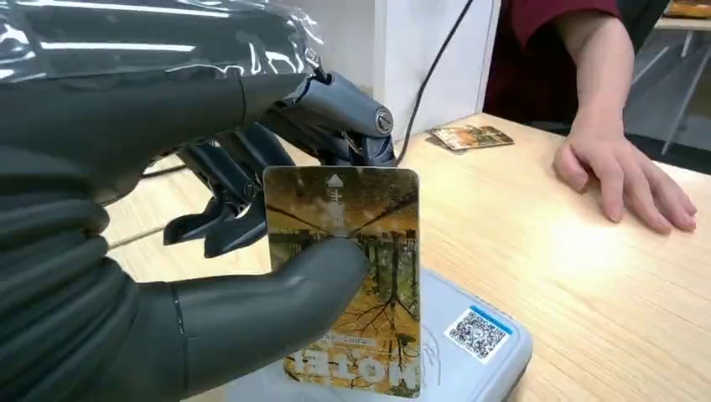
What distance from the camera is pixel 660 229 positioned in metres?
0.285

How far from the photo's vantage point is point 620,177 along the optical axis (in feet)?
0.997

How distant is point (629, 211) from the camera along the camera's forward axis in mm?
315

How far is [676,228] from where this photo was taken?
29.4cm

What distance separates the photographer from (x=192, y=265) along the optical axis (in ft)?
0.841

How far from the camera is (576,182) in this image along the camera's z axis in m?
0.340
